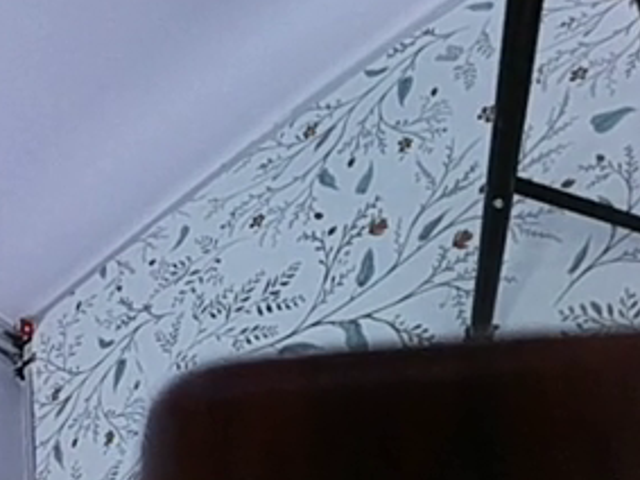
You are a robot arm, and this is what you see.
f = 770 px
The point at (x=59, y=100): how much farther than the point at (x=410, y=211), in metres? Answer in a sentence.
Depth-wise, the point at (x=59, y=100) exceeds the point at (x=410, y=211) by 0.109 m.
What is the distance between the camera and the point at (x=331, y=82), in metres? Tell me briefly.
The point at (x=331, y=82) sits 0.697 m from the camera.
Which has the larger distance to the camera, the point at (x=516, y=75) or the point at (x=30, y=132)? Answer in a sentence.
Of the point at (x=516, y=75) and the point at (x=30, y=132), the one farther from the camera is the point at (x=30, y=132).
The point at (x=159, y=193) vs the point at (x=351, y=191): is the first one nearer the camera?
nope
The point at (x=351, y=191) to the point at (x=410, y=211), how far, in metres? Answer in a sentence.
The estimated distance from the point at (x=410, y=211) to the point at (x=351, y=191) is 0.065 m.
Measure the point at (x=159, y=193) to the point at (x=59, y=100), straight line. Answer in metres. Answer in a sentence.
The actual distance between the point at (x=159, y=193) and the point at (x=59, y=100) is close to 0.140 m.
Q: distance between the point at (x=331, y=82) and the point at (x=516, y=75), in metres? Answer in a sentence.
The Euclidean distance from the point at (x=331, y=82) to the point at (x=516, y=75) measures 0.441 m.
